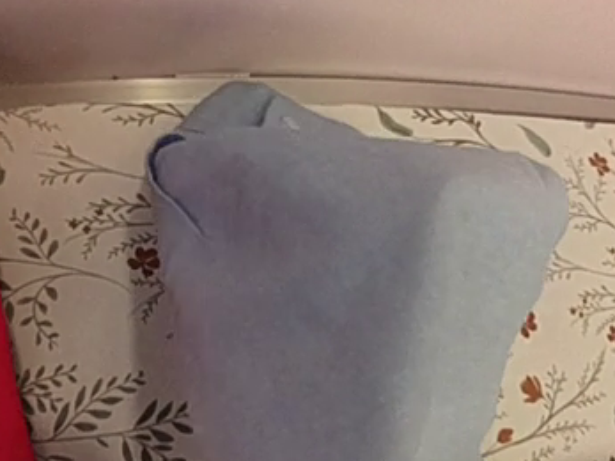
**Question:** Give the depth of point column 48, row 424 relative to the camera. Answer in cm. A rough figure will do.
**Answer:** 24 cm

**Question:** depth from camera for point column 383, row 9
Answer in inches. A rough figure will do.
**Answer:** 12 in

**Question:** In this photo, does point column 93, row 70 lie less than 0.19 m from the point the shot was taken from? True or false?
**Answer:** False

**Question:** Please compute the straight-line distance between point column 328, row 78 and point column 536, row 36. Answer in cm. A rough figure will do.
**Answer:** 13 cm

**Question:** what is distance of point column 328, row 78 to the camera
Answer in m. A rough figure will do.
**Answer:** 0.35 m

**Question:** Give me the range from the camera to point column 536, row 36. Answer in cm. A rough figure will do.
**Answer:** 35 cm

